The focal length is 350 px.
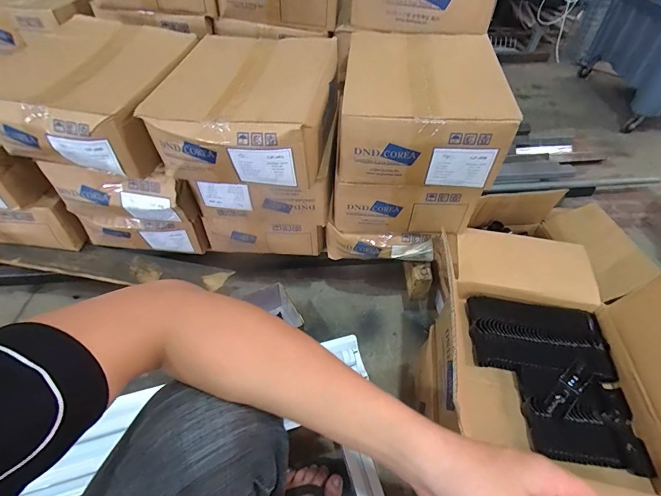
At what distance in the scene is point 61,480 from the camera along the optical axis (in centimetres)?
49.7

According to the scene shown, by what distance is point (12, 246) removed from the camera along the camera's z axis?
0.833 meters

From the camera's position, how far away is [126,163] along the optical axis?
651mm

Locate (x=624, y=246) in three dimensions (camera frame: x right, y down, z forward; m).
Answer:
(0.694, -0.003, 0.826)

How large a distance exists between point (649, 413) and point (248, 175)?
730mm

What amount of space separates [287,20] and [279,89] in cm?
34.3

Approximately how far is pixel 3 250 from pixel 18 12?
617 mm

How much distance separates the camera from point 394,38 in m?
0.745

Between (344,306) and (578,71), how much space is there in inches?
89.22

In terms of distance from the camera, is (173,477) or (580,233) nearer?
(173,477)

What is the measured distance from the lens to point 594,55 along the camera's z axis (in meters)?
1.993

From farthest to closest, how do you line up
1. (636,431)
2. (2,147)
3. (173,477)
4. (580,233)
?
1. (580,233)
2. (2,147)
3. (636,431)
4. (173,477)

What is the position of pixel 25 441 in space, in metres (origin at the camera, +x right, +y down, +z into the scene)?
(-0.160, 0.101, 0.184)

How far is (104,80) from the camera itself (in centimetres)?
66.6

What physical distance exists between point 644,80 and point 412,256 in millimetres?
1674

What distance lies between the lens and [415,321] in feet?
2.996

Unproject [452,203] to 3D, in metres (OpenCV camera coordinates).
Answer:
(0.232, -0.084, 0.666)

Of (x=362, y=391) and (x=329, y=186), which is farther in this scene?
(x=329, y=186)

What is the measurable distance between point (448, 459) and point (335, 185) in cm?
50.2

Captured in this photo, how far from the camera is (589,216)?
908mm

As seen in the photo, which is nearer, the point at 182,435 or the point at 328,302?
the point at 182,435

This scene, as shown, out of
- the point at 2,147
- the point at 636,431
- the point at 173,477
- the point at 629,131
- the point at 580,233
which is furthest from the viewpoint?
the point at 629,131

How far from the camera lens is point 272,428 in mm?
288
